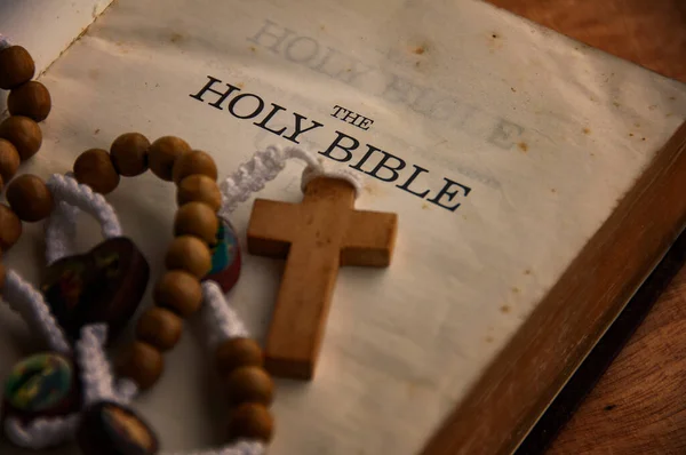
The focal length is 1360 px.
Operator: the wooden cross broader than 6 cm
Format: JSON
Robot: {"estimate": false}
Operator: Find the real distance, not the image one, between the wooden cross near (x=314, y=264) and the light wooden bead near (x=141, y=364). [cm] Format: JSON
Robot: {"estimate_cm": 3.8}
